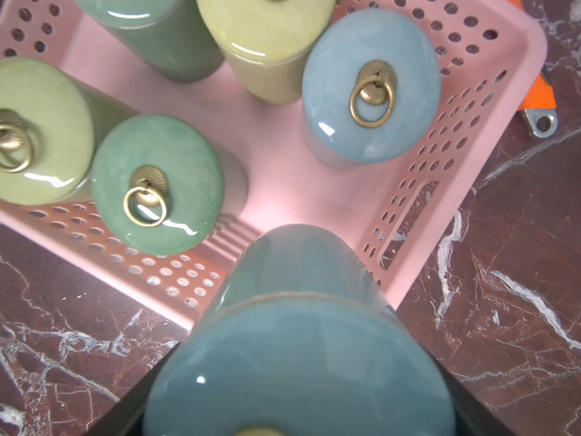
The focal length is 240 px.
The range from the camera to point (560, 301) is 23.9cm.
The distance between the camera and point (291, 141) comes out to 22.6cm.
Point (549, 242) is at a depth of 23.3cm.
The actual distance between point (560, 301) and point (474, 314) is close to 8.5cm.
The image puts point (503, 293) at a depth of 24.0cm.
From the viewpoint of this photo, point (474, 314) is 24.3cm away.
